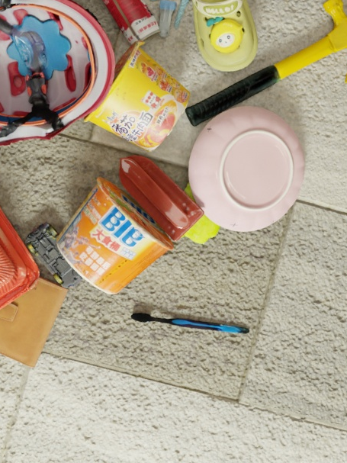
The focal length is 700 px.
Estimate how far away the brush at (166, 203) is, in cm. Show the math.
Opposite edges: (123, 157), (189, 228)
True size parallel to the image plane ~ 14.5 cm
Size in the image = sqrt((189 - 123)**2 + (228 - 157)**2) = 97 px
Distance from the camera = focal length * true size / size in the image = 700 * 14.5 / 97 = 104.6 cm
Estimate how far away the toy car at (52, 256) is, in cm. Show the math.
Opposite edges: (33, 229), (75, 284)
True size parallel to the image plane ~ 10.5 cm
Size in the image = sqrt((75 - 33)**2 + (284 - 229)**2) = 69 px
Distance from the camera = focal length * true size / size in the image = 700 * 10.5 / 69 = 106.5 cm
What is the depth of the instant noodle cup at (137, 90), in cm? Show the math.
Opposite edges: (142, 43), (94, 123)
True size parallel to the image plane ~ 13.7 cm
Size in the image = sqrt((142 - 94)**2 + (123 - 43)**2) = 93 px
Distance from the camera = focal length * true size / size in the image = 700 * 13.7 / 93 = 103.1 cm
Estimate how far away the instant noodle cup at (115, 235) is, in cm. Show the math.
Opposite edges: (97, 177), (169, 251)
True size parallel to the image plane ~ 14.9 cm
Size in the image = sqrt((169 - 97)**2 + (251 - 177)**2) = 103 px
Distance from the camera = focal length * true size / size in the image = 700 * 14.9 / 103 = 101.3 cm
